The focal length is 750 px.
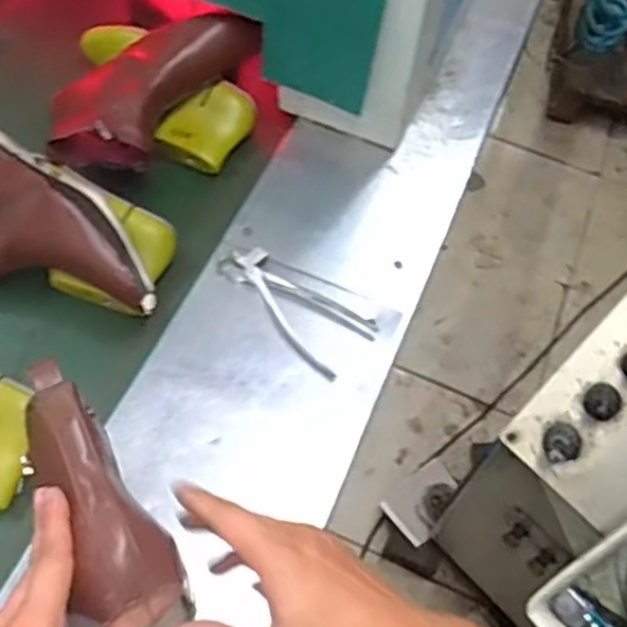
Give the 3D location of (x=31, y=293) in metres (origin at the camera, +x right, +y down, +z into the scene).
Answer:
(-0.337, -0.023, 0.892)

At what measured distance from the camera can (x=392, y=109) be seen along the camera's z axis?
0.966 meters

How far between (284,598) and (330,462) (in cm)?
35.0

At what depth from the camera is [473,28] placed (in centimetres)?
126.8

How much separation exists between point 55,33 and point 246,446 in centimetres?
82.2

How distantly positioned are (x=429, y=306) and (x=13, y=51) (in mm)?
1157

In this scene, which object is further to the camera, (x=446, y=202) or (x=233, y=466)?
(x=446, y=202)

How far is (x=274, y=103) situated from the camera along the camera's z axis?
109.8 cm

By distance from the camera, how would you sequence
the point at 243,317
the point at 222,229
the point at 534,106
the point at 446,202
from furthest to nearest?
the point at 534,106 → the point at 446,202 → the point at 222,229 → the point at 243,317

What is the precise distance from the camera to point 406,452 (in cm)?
167.8

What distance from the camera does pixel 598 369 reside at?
912 mm

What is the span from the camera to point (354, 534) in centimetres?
156.9

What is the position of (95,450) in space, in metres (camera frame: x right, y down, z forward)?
(-0.131, 0.082, 0.450)

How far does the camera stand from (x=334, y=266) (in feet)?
2.954

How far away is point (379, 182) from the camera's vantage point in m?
1.006

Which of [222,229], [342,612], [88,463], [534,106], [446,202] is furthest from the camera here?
[534,106]

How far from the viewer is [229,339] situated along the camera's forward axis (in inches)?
32.29

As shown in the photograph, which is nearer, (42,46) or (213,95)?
(213,95)

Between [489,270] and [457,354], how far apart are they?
0.312 metres

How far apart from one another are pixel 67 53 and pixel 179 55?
0.291 m

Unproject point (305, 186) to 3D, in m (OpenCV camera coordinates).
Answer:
(-0.010, -0.165, 0.982)

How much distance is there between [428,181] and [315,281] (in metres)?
0.260

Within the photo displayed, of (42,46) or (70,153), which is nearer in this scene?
(70,153)
